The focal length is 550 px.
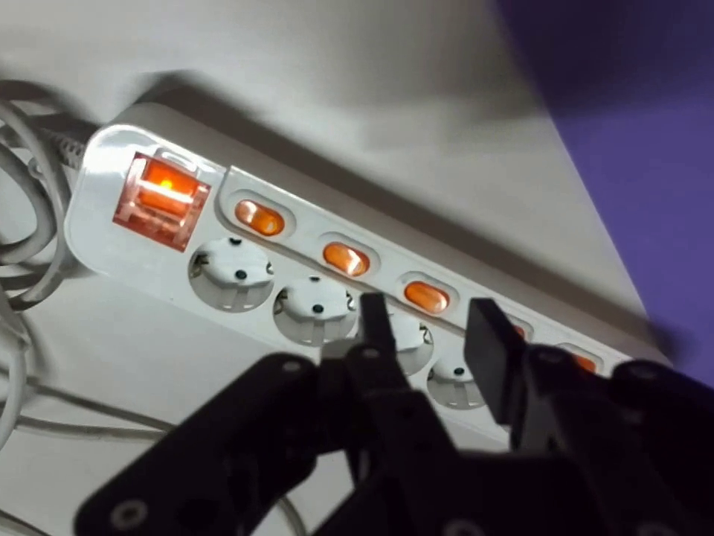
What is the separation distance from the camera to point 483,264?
0.916 ft

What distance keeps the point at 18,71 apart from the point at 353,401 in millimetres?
227

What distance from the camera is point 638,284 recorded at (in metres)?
0.30

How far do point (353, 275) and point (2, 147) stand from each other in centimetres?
16.5

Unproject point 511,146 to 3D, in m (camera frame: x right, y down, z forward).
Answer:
(0.072, -0.057, 0.259)

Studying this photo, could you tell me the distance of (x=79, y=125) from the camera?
0.25 metres

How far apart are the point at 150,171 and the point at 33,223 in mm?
99

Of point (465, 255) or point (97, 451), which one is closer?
point (465, 255)

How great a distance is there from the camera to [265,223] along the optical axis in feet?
0.78

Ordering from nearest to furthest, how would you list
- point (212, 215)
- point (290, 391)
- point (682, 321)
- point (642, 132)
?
1. point (290, 391)
2. point (212, 215)
3. point (642, 132)
4. point (682, 321)

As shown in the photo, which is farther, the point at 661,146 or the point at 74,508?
the point at 74,508

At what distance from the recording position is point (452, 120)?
25.3cm

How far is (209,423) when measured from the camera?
0.10 m

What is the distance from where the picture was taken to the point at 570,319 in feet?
0.91

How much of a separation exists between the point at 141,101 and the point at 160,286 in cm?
8.5

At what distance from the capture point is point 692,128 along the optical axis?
10.06 inches

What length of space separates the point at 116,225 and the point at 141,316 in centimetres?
8.6

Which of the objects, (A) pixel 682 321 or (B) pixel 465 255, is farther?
(A) pixel 682 321

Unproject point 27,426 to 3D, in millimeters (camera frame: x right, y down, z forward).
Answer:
(-201, 96, 323)

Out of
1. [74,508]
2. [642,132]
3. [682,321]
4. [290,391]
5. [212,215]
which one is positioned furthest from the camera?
[74,508]

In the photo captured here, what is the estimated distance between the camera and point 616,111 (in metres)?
0.25

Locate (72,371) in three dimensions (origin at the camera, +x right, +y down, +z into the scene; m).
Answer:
(-0.173, 0.063, 0.324)

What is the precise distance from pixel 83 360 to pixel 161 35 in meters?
0.20
